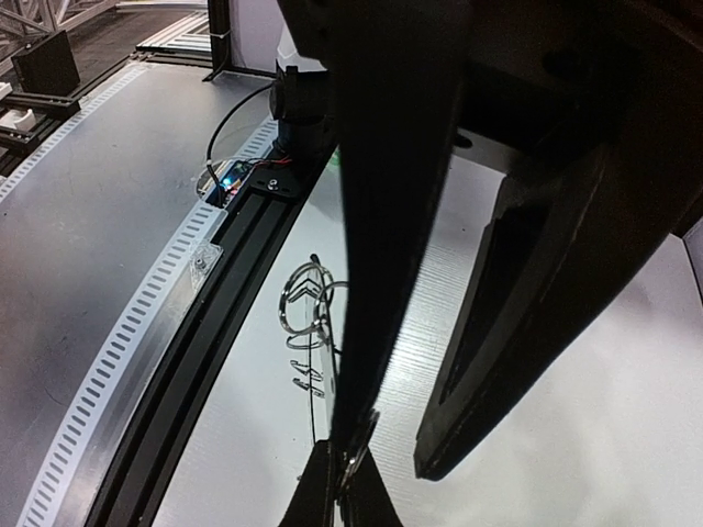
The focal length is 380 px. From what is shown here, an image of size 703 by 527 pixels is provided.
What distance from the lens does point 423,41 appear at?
4.1 cm

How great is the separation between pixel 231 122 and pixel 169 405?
44.0 centimetres

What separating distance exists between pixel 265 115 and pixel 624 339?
2.092 ft

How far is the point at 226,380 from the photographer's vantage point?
1.082ft

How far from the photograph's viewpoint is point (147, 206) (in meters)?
0.437

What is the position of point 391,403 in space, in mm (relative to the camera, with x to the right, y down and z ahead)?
(47, 130, 335)

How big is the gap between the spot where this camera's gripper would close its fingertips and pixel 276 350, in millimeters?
270

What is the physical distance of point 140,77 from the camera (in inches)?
24.97

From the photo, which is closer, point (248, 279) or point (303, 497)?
point (303, 497)

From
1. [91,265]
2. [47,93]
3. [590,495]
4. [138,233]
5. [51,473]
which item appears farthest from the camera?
[47,93]

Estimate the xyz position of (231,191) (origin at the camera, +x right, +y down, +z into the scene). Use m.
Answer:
(-0.143, -0.095, 0.468)

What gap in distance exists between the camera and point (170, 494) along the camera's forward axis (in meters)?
0.261

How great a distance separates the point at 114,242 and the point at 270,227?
19.7cm

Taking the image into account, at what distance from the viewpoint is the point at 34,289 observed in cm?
34.8

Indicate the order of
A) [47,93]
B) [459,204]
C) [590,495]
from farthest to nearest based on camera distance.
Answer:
[47,93], [459,204], [590,495]

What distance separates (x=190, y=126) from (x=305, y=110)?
0.852 ft

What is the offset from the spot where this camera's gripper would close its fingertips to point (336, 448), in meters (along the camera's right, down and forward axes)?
(-0.001, -0.012, -0.018)

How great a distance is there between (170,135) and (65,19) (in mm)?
3583

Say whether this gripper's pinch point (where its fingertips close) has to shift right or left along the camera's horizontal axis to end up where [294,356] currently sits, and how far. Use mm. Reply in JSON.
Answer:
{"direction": "left", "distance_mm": 45}

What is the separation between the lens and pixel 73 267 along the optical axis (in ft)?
1.225

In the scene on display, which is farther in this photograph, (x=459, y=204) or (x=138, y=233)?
(x=459, y=204)

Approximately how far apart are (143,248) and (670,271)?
0.823m

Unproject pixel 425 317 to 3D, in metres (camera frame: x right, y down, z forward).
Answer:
(0.090, 0.057, 0.392)

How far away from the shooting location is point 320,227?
449 mm

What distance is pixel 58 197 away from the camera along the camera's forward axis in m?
0.432

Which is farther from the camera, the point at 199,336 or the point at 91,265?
the point at 91,265

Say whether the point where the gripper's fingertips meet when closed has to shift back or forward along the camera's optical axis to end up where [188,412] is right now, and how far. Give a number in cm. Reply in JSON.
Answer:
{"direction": "forward", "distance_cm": 21.4}
